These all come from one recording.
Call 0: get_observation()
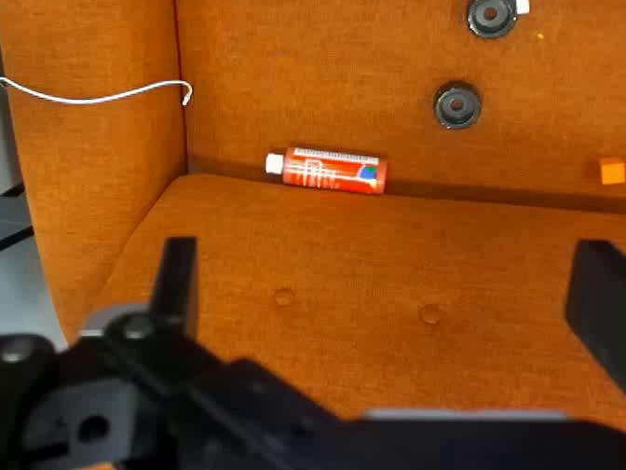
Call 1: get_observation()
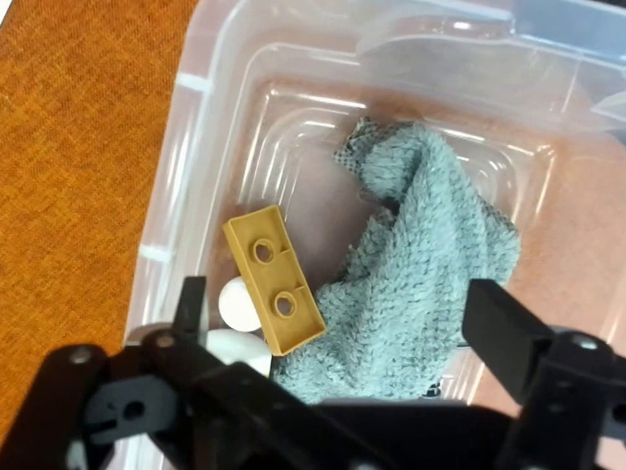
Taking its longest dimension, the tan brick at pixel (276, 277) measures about 89 mm.
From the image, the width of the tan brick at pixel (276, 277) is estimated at 38 mm.
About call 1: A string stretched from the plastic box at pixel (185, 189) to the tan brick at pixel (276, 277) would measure 122 mm.
